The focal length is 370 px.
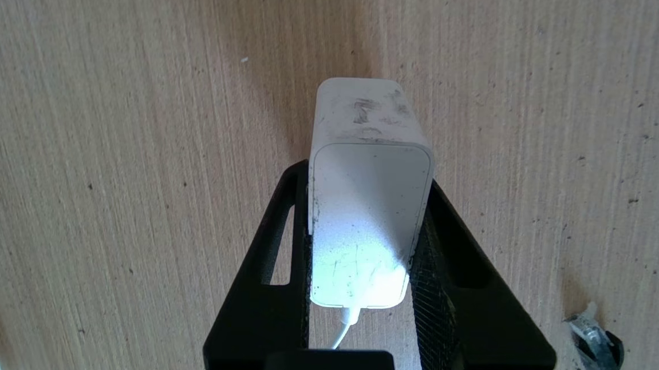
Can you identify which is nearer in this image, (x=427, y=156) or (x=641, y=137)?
(x=427, y=156)

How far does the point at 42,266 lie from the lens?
0.159 metres

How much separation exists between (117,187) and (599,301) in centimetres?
21.8

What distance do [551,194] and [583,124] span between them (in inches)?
1.18

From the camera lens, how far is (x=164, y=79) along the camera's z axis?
13.9 centimetres

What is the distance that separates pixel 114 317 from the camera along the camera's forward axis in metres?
0.167

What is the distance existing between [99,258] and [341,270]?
0.380ft

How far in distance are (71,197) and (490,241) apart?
176mm

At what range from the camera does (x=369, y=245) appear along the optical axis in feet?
0.337

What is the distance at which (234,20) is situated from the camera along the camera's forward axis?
0.439 feet

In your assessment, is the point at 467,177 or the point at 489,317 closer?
the point at 489,317

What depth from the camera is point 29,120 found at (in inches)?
5.59

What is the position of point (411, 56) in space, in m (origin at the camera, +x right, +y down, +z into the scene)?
(0.030, -0.047, 0.139)

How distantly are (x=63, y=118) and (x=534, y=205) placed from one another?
19.3 centimetres

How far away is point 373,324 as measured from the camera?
16.3cm

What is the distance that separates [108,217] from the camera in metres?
0.153

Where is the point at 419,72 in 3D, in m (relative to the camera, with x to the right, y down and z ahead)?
(0.034, -0.042, 0.140)

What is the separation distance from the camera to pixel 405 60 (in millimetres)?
139

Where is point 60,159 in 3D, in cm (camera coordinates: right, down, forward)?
(-10.8, -1.0, 14.6)

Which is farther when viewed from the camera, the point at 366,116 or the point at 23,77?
the point at 23,77

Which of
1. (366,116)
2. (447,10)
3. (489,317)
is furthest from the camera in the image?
(447,10)

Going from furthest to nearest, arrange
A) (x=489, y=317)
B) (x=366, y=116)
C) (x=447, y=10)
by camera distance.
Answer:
(x=447, y=10) → (x=366, y=116) → (x=489, y=317)

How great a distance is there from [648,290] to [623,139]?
0.245 feet
